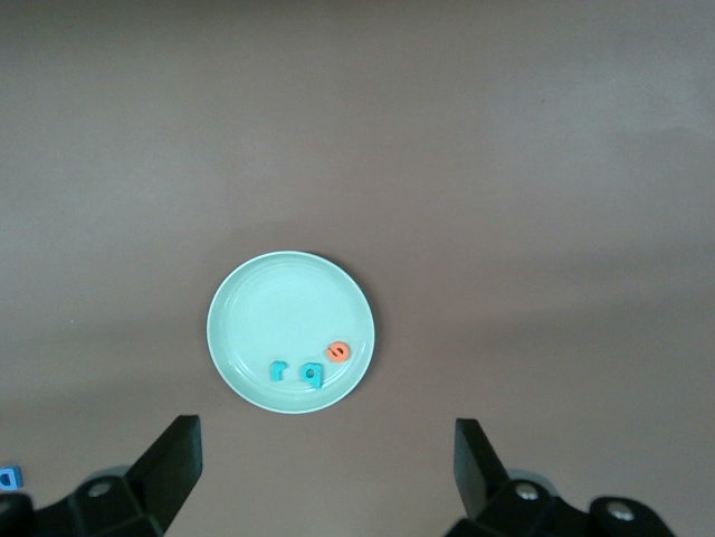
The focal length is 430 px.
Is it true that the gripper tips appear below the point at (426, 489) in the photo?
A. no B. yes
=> A
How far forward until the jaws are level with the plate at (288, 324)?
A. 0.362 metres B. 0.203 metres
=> A
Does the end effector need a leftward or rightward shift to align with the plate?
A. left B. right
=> A
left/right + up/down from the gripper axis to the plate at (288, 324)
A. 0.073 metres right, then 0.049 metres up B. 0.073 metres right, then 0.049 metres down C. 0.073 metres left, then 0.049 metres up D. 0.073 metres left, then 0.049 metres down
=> D
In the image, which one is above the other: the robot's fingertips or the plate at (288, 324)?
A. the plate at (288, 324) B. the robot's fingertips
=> A
